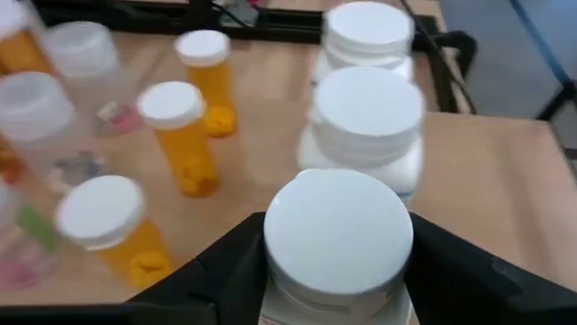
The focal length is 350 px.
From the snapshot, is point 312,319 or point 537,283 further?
point 312,319

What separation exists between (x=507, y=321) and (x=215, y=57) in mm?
183

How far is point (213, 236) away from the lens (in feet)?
0.628

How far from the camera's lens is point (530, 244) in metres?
0.183

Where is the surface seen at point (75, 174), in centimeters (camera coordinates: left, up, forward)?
(11.4, -0.7, 19.6)

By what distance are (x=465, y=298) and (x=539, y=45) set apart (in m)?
2.757

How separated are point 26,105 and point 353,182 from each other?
15.7 cm

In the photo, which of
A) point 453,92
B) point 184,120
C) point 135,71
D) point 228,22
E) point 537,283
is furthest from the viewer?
point 228,22

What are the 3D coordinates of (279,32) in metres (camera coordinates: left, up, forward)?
(0.014, 0.221, 0.611)

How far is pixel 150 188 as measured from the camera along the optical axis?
0.704 feet

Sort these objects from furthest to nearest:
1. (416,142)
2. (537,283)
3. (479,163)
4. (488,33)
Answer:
(488,33)
(479,163)
(416,142)
(537,283)

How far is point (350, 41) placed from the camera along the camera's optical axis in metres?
0.165

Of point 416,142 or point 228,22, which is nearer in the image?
point 416,142

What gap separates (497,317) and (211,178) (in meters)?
0.159

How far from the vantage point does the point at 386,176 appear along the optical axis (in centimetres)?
12.8

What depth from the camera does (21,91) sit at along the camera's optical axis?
0.568 ft

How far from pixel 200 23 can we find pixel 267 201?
19.12 inches

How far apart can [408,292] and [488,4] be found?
10.510ft

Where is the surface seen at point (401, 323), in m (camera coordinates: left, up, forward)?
(-0.033, -0.046, 0.099)

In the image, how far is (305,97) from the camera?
1.665ft

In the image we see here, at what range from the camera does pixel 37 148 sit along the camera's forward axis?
167mm

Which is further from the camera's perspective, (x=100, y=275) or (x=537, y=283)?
(x=100, y=275)

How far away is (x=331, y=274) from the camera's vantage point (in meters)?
0.086
